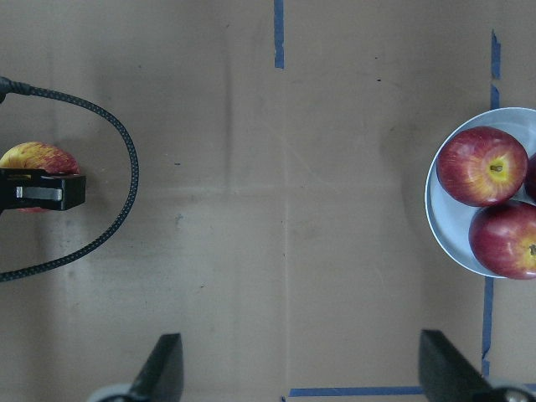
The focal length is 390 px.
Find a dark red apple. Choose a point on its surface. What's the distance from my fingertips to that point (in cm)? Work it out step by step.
Where the fingertips would meet: at (298, 342), depth ≈ 16.0 cm
Dark red apple: at (482, 163), depth ≈ 36.1 cm
Ahead = object depth - fingertip depth = 36.1 - 16.0 = 20.1 cm
Right of the fingertips ≈ 18.7 cm
Down from the fingertips ≈ -9.4 cm
Total distance = sqrt(ahead^2 + right^2 + down^2) = sqrt(20.1^2 + 18.7^2 + (-9.4)^2) = 29.0 cm
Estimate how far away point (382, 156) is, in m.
0.432
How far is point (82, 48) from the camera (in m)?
0.421
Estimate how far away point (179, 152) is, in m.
0.432
